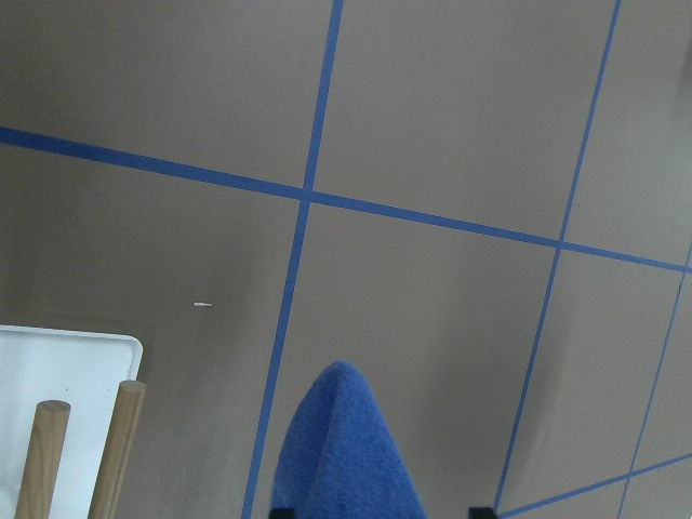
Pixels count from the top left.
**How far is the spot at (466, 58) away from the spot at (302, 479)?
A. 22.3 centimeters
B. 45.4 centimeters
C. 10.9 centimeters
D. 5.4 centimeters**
B. 45.4 centimeters

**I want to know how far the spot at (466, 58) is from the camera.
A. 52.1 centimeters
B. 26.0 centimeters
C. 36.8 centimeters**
A. 52.1 centimeters

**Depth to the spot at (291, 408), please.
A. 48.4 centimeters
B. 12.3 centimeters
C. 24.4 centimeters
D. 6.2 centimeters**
A. 48.4 centimeters

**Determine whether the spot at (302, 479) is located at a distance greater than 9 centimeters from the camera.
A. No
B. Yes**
B. Yes

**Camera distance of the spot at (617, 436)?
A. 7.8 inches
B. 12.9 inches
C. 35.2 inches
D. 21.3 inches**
C. 35.2 inches

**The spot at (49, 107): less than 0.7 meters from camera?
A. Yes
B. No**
A. Yes

